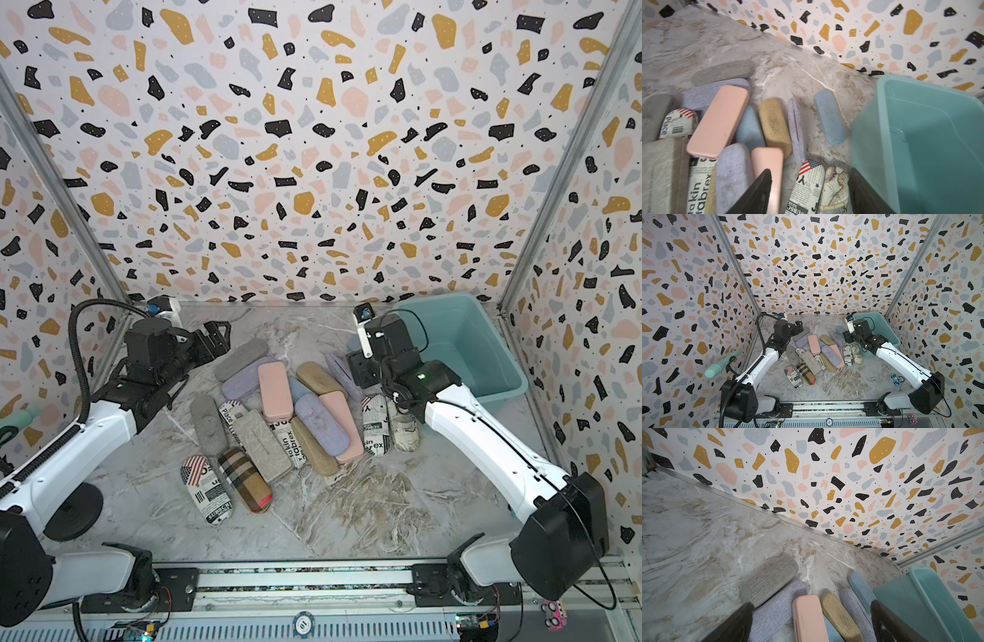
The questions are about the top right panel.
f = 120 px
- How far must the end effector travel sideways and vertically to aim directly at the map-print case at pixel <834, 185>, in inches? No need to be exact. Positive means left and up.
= [-2, -7]
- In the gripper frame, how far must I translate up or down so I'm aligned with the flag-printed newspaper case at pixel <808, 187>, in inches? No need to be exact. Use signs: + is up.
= -7
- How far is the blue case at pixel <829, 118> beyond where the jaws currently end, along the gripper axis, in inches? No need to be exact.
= 9
